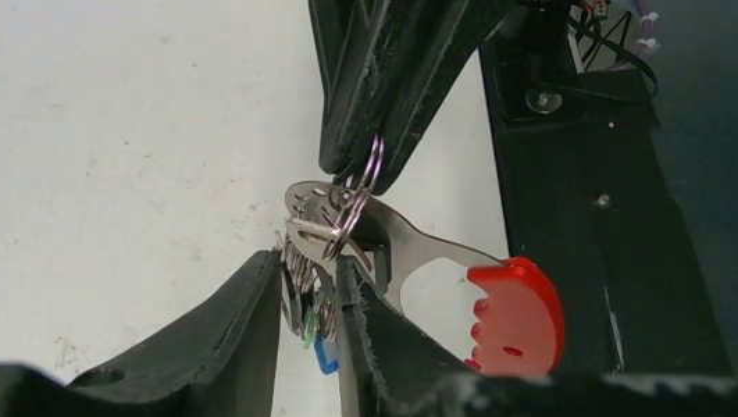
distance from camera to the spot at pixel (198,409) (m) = 0.06
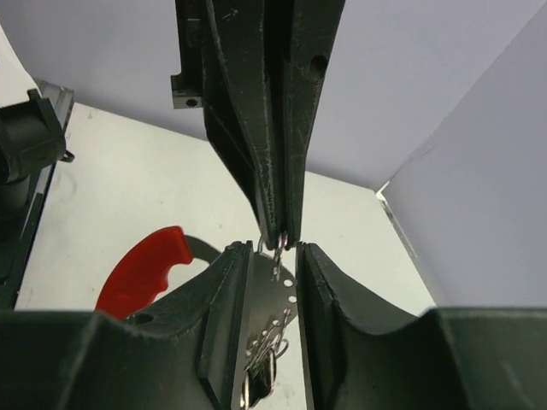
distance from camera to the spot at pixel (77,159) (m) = 0.55
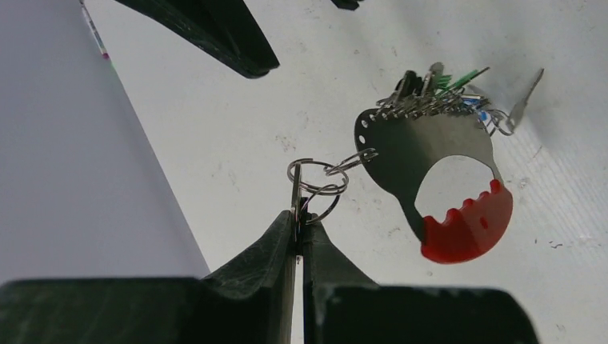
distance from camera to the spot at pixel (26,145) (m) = 0.63
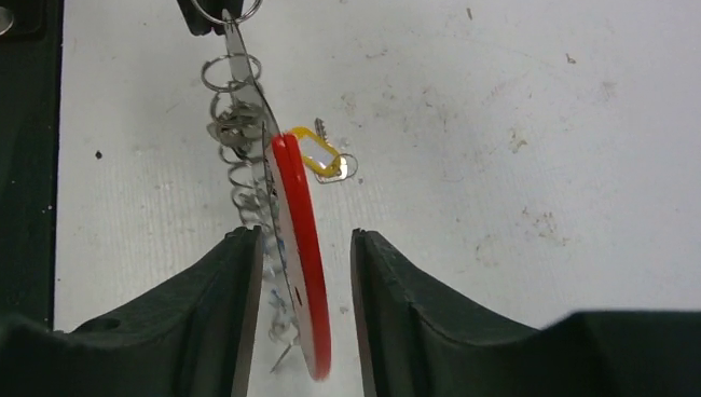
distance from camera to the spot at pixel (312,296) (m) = 0.14
